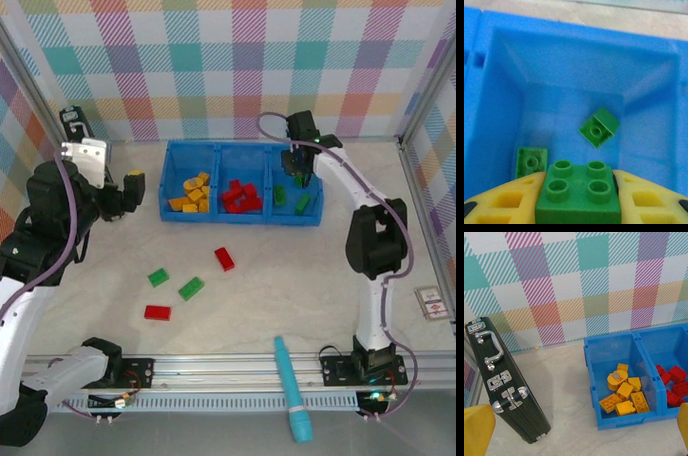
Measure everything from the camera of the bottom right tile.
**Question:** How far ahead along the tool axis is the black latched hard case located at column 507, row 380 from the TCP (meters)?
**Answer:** Still 0.201 meters.

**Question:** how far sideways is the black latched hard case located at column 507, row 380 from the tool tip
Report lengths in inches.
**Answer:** 5.5 inches to the left, more or less.

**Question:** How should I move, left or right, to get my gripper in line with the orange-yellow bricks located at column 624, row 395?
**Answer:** The orange-yellow bricks located at column 624, row 395? right.

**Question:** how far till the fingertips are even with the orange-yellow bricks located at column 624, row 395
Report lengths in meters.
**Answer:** 0.310 meters forward.

